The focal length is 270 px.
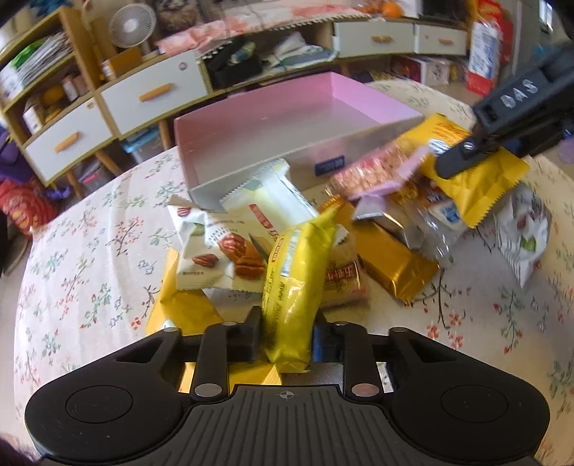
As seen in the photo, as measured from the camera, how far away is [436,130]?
0.169m

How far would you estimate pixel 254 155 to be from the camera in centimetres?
30.4

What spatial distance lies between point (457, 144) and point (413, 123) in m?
0.141

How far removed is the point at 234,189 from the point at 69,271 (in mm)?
236

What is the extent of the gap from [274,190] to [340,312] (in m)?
0.105

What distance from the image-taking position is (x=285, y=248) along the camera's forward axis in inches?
5.40

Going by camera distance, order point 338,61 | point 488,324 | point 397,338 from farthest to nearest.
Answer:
point 338,61 → point 488,324 → point 397,338

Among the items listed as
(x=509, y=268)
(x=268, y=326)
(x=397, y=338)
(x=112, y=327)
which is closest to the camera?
(x=397, y=338)

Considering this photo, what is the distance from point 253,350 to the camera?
97 millimetres

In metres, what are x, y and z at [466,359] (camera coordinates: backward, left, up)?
(-0.065, -0.056, -0.035)

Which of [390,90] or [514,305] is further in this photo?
[390,90]

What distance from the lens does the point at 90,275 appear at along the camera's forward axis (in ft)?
0.775

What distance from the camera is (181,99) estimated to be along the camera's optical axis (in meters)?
0.822

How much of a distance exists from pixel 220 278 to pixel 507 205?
209 millimetres

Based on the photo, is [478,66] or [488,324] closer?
[488,324]

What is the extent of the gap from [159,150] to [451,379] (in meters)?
1.167

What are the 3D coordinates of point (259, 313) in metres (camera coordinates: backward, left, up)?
(-0.126, 0.014, -0.032)

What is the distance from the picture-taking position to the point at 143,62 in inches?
27.02

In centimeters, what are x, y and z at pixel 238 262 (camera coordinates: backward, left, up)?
(-16.9, 3.2, -0.9)

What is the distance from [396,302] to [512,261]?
4.27 inches

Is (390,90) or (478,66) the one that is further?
(478,66)

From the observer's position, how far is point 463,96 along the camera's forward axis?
1.088 m

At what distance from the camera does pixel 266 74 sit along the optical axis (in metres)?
0.874
